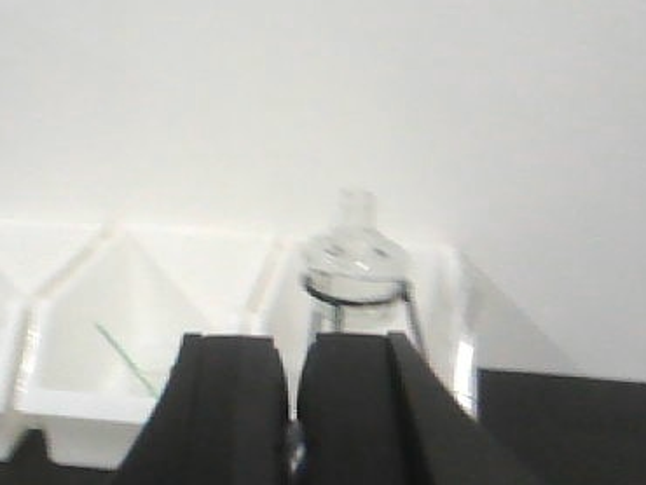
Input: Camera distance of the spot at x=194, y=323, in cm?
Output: The spot at x=194, y=323 sits about 81 cm away.
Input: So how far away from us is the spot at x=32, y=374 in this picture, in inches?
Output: Looks like 24 in.
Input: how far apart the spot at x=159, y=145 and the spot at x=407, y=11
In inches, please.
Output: That's roughly 10 in.
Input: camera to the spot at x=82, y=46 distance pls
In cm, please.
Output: It's 75 cm away.
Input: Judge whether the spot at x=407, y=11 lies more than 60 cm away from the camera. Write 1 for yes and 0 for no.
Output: 1
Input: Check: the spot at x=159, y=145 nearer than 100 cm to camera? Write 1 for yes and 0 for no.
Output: 1
